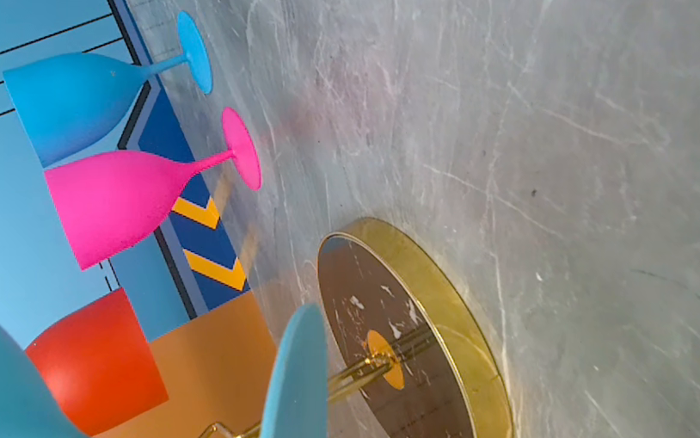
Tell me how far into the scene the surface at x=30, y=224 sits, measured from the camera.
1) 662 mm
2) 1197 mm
1) 662 mm
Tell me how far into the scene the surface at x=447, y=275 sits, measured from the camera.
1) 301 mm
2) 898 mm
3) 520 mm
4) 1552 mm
1) 301 mm
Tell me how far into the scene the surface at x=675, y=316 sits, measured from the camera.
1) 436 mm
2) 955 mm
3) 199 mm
3) 199 mm
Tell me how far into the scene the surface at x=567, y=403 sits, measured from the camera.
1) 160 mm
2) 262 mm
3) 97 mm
2) 262 mm
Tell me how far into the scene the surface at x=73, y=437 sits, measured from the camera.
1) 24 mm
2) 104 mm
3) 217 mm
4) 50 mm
2) 104 mm
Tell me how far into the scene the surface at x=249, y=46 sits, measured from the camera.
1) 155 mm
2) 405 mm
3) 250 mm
2) 405 mm
